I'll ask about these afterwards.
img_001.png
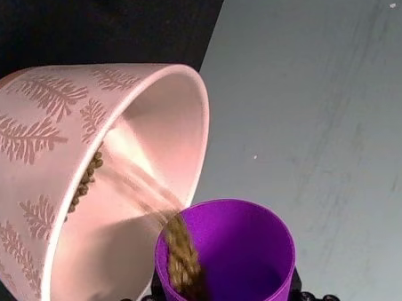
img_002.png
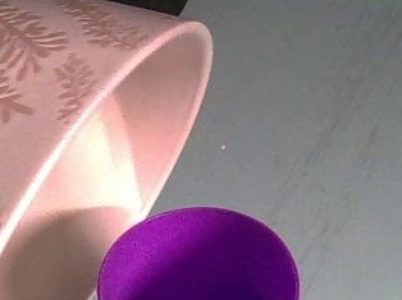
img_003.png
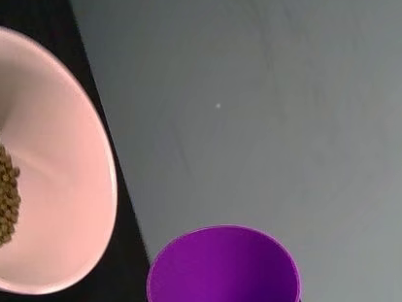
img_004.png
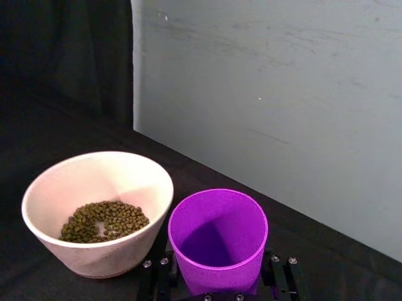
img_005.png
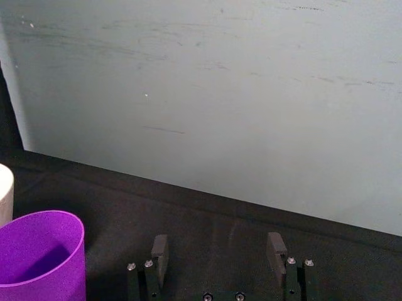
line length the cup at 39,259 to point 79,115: 0.615 m
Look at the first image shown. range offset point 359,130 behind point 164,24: 0.325 m
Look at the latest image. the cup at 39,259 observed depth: 0.198 m
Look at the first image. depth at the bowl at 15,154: 0.120 m
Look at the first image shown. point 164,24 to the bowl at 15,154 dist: 0.186 m
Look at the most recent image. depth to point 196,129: 0.659 m
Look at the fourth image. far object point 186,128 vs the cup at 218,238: point 186,128
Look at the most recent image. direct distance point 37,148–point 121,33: 0.521 m
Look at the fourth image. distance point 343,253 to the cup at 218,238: 0.227 m
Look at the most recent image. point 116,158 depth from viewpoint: 0.773 m
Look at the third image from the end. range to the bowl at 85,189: 0.249 m
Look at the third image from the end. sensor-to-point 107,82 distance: 0.728 m
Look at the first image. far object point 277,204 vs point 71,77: point 277,204
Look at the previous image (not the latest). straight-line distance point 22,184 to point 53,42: 0.528 m
